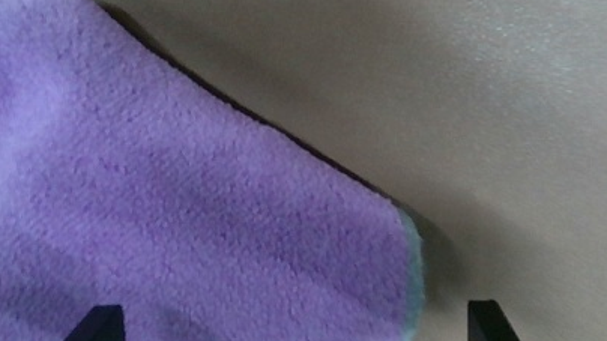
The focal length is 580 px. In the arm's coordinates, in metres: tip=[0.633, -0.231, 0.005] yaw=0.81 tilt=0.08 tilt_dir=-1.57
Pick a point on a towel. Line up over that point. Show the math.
Towel: pixel (48, 175)
Going straight down, the gripper lands at: (299, 310)
Offset right in the picture ≈ -0.066 m
Offset up in the picture ≈ 0.041 m
Picture right, in the arm's axes = (cos(yaw), sin(yaw)) = (cos(0.81), sin(0.81)) = (0.689, 0.724)
Picture up, in the arm's axes = (-sin(yaw), cos(yaw)) = (-0.724, 0.689)
Move = offset right × picture right + offset up × picture up = -0.066 × (0.689, 0.724) + 0.041 × (-0.724, 0.689) = (-0.075, -0.020) m
Goal = tip + move = (0.633, -0.231) + (-0.075, -0.020) = (0.558, -0.251) m
Distance to move = √((-0.075)² + (-0.020)²) = 0.078 m
Lined up before the move (within 0.02 m)? 0.078 ≥ 0.02, so no
